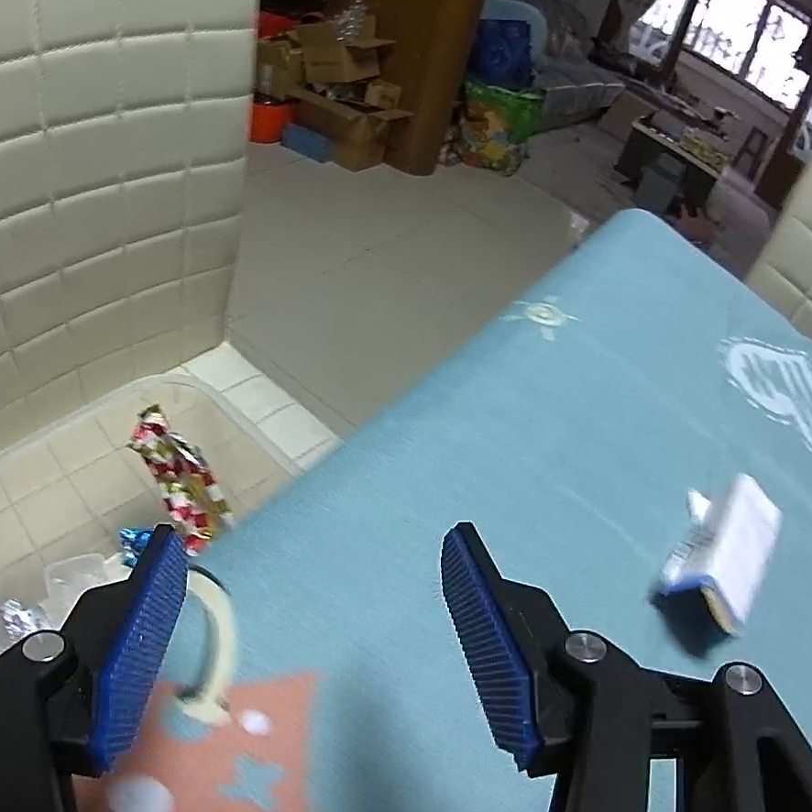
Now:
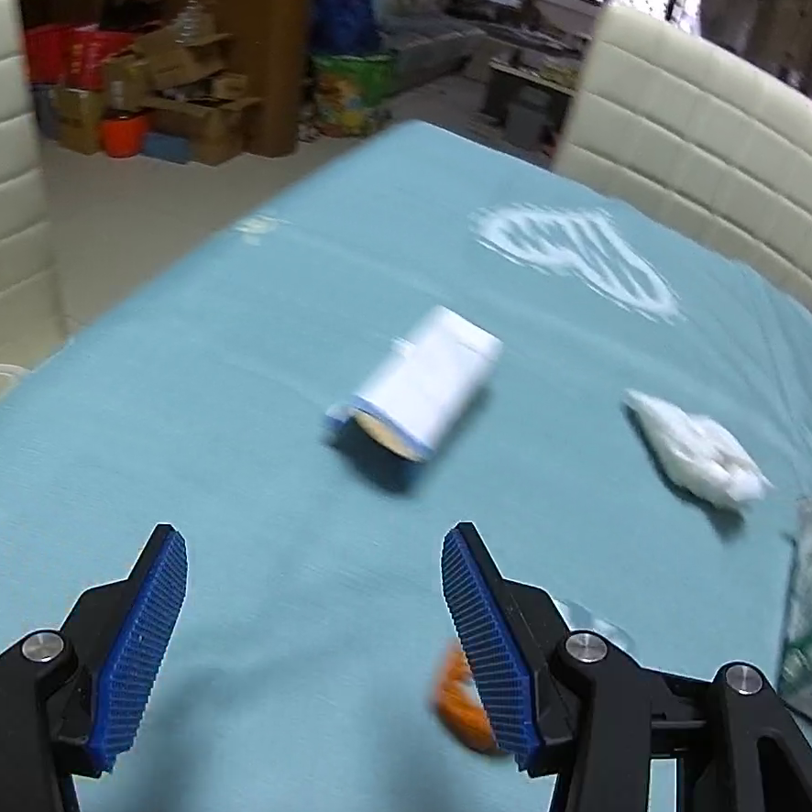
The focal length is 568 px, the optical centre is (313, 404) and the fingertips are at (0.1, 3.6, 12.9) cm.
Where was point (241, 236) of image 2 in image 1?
[534, 326]
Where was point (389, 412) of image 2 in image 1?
[724, 591]
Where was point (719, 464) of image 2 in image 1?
out of view
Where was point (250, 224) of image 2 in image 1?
[536, 310]
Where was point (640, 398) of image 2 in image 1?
out of view
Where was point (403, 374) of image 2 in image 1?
[728, 548]
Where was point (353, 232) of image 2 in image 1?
[633, 346]
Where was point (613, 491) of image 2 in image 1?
out of view
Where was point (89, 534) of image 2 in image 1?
[463, 701]
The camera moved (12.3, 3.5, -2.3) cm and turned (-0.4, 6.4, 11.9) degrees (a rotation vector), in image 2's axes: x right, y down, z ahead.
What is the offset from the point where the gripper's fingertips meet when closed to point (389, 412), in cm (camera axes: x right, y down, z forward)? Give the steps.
In image 1: (724, 591)
Lens distortion: too large to triangulate
Depth ~ 20.8 cm
Right of the camera = (x - centre x) * depth / focal length = (389 - 313) * 20.8 / 568 = 2.8 cm
Down from the camera = (y - centre y) * depth / focal length = (412 - 404) * 20.8 / 568 = 0.3 cm
Offset = (right, down, depth) - fingertips = (2.8, 0.3, 20.8) - (0.1, 3.6, 12.9) = (2.7, -3.3, 7.9) cm
Between the fingers? no
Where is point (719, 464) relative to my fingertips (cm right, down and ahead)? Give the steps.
In image 1: out of view, so can't triangulate
Depth ~ 21.4 cm
Right of the camera ~ 19.0 cm
Down from the camera ~ 2.8 cm
Offset = (right, down, depth) - fingertips = (19.0, 2.8, 21.4) - (0.1, 3.6, 12.9) = (18.9, -0.8, 8.5) cm
Between the fingers? no
